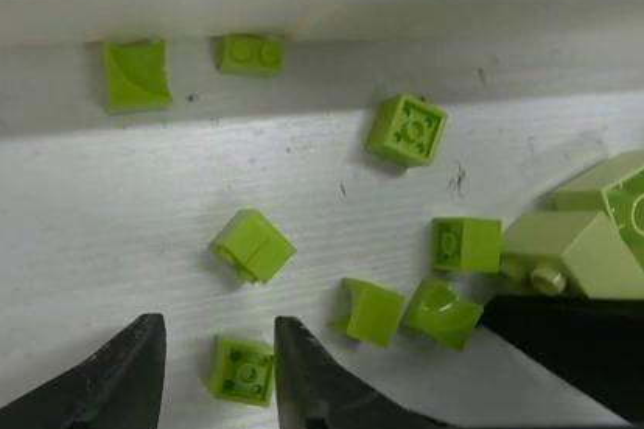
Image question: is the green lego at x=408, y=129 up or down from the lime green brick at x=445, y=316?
Up
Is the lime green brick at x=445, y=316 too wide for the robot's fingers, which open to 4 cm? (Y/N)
N
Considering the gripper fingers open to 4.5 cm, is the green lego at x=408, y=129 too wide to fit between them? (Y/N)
N
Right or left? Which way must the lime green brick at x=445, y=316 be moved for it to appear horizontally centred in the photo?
Left
